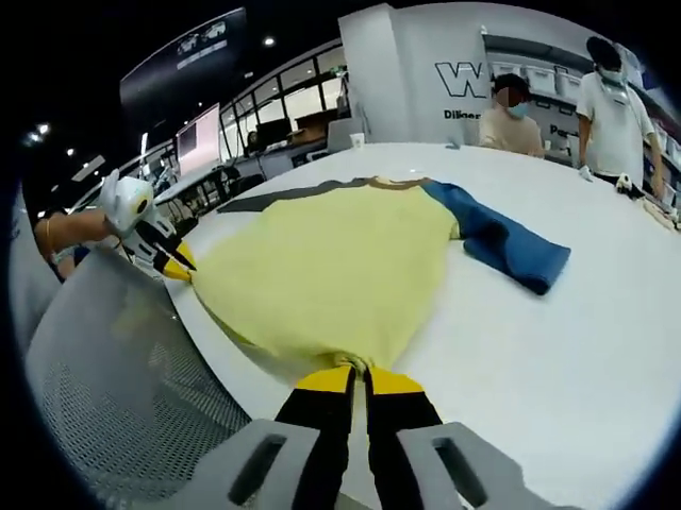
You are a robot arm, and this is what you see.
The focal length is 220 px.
Which one is closer up, the spot at pixel (466, 238) or the spot at pixel (194, 249)?
A: the spot at pixel (466, 238) B: the spot at pixel (194, 249)
Answer: A
Quick sanity check: the spot at pixel (418, 327) more than 30cm out from the camera?
A: Yes B: No
Answer: B
Which is more close to camera, the spot at pixel (236, 190) or the spot at pixel (482, 358)?
A: the spot at pixel (236, 190) B: the spot at pixel (482, 358)
Answer: B
Given the spot at pixel (347, 370) and the spot at pixel (176, 242), return the one closer to the camera.
A: the spot at pixel (176, 242) B: the spot at pixel (347, 370)
Answer: B
